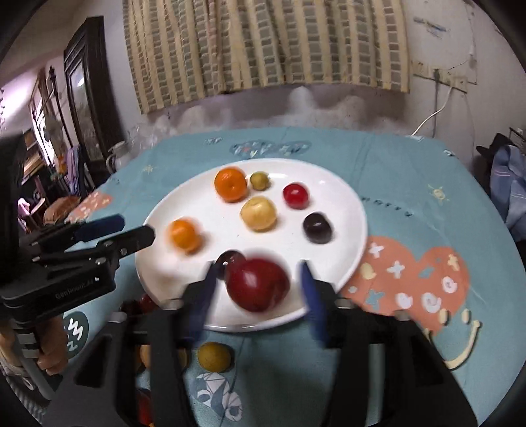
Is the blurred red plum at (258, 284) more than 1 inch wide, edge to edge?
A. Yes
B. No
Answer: A
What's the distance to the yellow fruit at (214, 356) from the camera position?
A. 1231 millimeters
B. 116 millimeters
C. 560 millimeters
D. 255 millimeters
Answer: B
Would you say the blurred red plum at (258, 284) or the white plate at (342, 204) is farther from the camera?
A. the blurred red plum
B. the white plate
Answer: B
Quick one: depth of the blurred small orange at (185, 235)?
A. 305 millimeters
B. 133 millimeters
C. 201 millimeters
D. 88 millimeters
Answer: C
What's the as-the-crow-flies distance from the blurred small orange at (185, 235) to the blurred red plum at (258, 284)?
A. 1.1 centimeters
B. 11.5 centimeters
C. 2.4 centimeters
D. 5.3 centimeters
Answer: B
